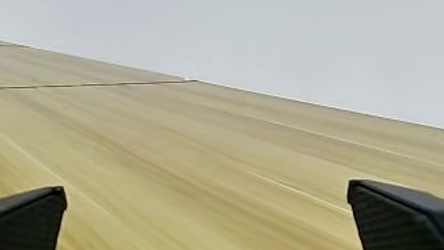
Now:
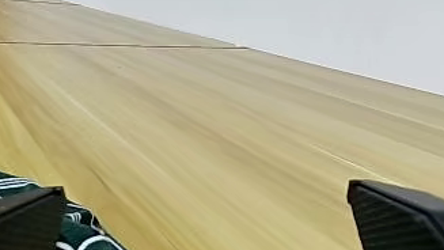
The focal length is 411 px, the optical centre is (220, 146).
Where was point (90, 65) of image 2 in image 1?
[35, 108]
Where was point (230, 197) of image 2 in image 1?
[174, 233]
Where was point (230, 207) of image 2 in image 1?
[174, 243]
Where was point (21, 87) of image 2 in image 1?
out of view
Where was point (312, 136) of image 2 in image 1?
[257, 165]
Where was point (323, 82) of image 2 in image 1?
[269, 110]
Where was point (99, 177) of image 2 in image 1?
hidden
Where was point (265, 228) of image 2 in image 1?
out of view
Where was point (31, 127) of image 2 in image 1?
out of view
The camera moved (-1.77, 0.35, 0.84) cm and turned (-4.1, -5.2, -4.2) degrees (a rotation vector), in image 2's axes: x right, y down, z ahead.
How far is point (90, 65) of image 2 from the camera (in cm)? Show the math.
Same point in image 1: (35, 108)
Lens distortion: small
With the camera's turn undone = (35, 108) rotated by (4.1, 5.2, 4.2) degrees = (81, 68)
Shift in x = 81 - 90 = -9 px, too small to triangulate
Depth ~ 68.4 cm
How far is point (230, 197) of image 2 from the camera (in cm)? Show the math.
Same point in image 1: (174, 233)
Lens distortion: small
With the camera's turn undone = (174, 233) rotated by (4.1, 5.2, 4.2) degrees = (207, 200)
Shift in x = 207 - 230 = -23 px
Pixels from centre = 207 - 220 = -13 px
Depth = (focal length * move right - pixels from centre * move ahead) / shift = (411 * (-1.77) - (-13) * 0.84) / (-23) = (-727.47 - (-10.92)) / (-23) = -716.55 / (-23) = 31.2 cm
